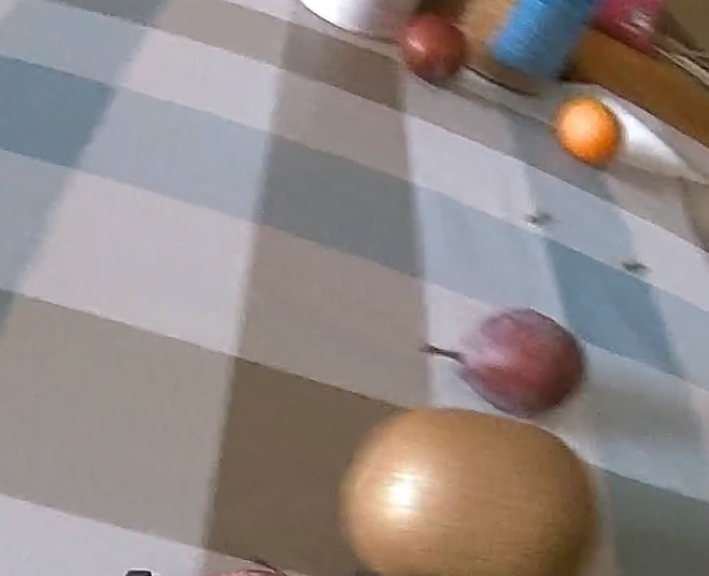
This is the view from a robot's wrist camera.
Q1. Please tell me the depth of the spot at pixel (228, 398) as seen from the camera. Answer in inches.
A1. 9in

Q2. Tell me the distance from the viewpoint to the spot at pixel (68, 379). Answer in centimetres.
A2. 20cm

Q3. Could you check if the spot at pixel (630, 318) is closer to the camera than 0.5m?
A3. Yes

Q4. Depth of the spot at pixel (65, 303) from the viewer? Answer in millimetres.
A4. 218mm

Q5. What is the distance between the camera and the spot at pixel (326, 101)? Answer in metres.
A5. 0.37m

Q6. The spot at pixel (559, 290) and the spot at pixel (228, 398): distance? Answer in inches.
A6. 7in

